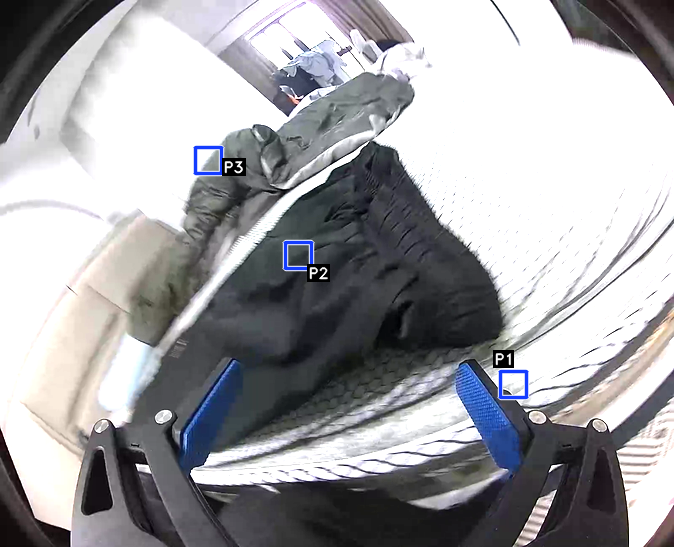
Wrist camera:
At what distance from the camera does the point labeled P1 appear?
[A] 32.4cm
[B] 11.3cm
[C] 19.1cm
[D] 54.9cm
B
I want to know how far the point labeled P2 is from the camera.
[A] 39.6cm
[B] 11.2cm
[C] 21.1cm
C
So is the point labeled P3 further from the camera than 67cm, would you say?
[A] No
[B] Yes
B
